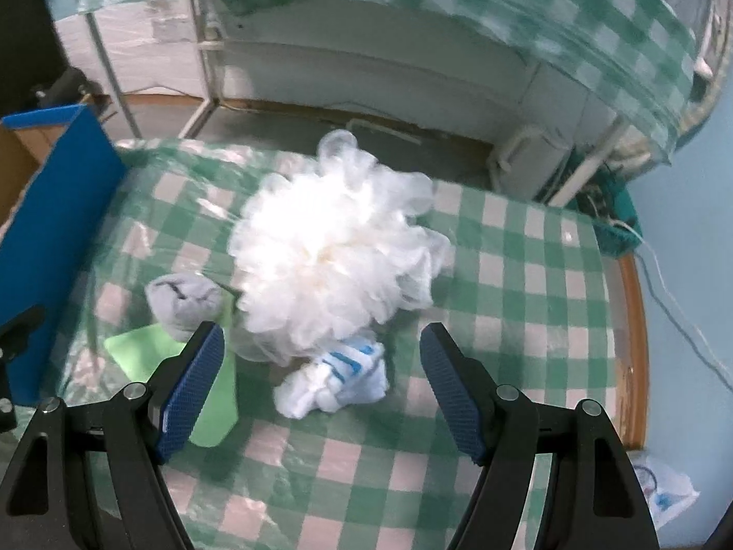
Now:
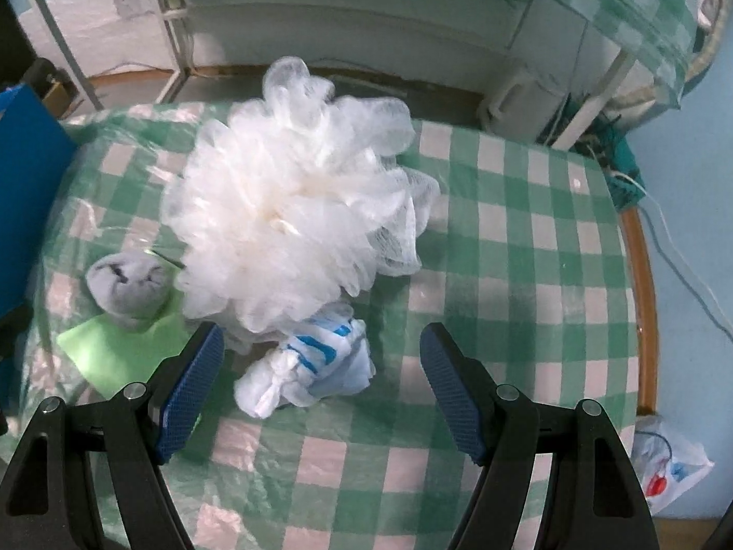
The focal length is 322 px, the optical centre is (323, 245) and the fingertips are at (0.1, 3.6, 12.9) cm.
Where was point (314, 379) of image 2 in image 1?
[341, 388]
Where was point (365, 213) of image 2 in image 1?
[395, 261]
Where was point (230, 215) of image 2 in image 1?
[295, 256]
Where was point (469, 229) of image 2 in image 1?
[471, 275]
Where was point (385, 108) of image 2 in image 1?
[414, 181]
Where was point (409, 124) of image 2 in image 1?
[430, 192]
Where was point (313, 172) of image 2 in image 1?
[359, 228]
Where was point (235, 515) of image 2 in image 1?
[261, 504]
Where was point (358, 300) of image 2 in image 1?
[380, 328]
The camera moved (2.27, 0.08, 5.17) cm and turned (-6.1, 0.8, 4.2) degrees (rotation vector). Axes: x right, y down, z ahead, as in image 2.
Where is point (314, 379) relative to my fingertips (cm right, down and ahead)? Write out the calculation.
In image 1: (341, 388)
Lens distortion: too large to triangulate
Estimated depth ≈ 17.7 cm
Right of the camera ≈ -0.5 cm
Down from the camera ≈ 7.9 cm
Offset = (right, down, depth) - fingertips = (-0.5, 7.9, 17.7) - (0.1, 3.6, 12.9) = (-0.6, 4.3, 4.8) cm
Would the fingertips close on that exact spot? no
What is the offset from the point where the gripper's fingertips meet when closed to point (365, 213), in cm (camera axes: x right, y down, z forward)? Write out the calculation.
In image 1: (395, 261)
Lens distortion: small
Corrected for the turn = (395, 261) rotated by (6.1, -0.8, -4.2) degrees = (390, 222)
Disparity in x = 390 - 365 = 25 px
Pixels from centre = 390 - 323 = 67 px
Depth = (focal length × move right - pixels from centre × move ahead) / disparity = (322 × 2.27 - 67 × 5.17) / 25 = (730.94 - 346.39) / 25 = 384.55 / 25 = 15.4 cm
Right of the camera = (x - centre x) × depth / focal length = (365 - 323) × 15.4 / 322 = 2.0 cm
Down from the camera = (y - centre y) × depth / focal length = (213 - 245) × 15.4 / 322 = -1.5 cm
Offset = (right, down, depth) - fingertips = (2.0, -1.5, 15.4) - (0.1, 3.6, 12.9) = (1.9, -5.1, 2.5) cm
Would the fingertips close on that exact spot? no
